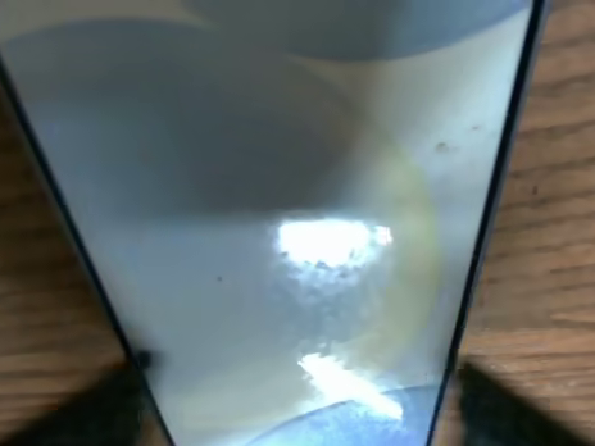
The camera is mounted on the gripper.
For the fingers to line up with the phone, the hand should shift 0.4 centimeters to the left.
In the eye-in-hand camera, the up/down gap between the gripper's aim and the phone is 5.7 centimeters up.
